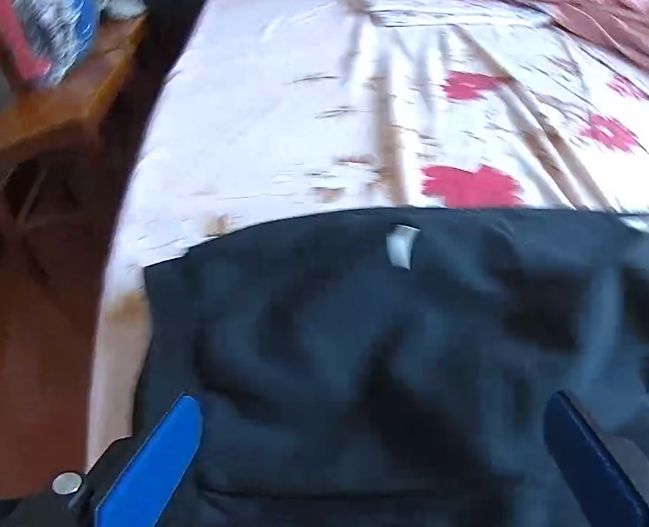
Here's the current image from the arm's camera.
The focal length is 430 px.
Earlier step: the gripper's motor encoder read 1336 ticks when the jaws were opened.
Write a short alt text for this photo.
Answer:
A dark garment lies on a floral sheet between two blue gripper fingers.
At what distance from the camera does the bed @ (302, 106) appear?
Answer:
approx. 0.520 meters
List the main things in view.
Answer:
Dark garment, floral sheet, wooden furniture, blue gripper fingers
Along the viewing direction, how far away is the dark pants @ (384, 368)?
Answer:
approx. 0.250 meters
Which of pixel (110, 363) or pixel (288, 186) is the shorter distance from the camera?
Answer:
pixel (110, 363)
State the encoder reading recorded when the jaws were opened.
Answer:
1336 ticks
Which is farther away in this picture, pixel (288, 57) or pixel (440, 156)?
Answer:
pixel (288, 57)
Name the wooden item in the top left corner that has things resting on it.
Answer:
A wooden stool or small table
